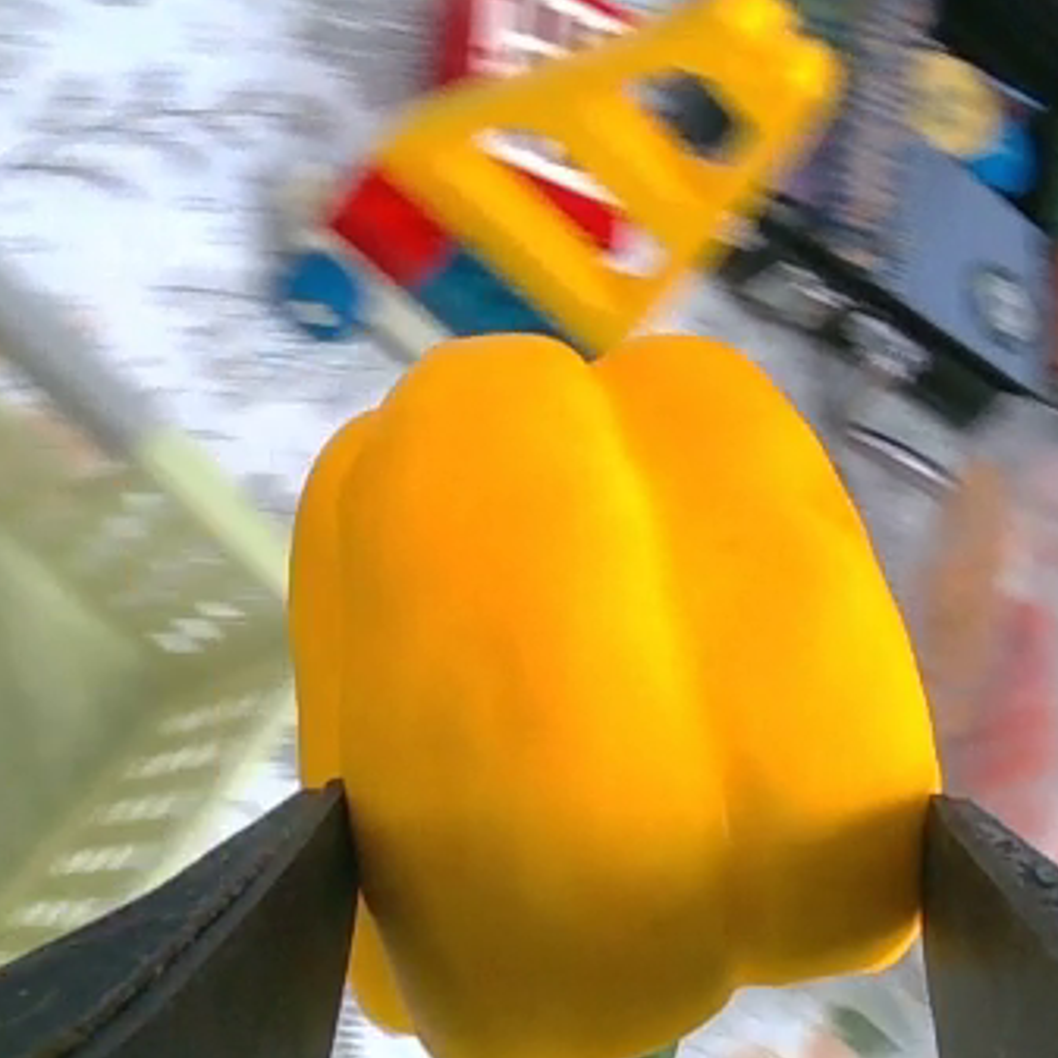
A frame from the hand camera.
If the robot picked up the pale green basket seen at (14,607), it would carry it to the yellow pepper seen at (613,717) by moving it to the right in the frame.
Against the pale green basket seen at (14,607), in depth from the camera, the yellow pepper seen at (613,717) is closer.
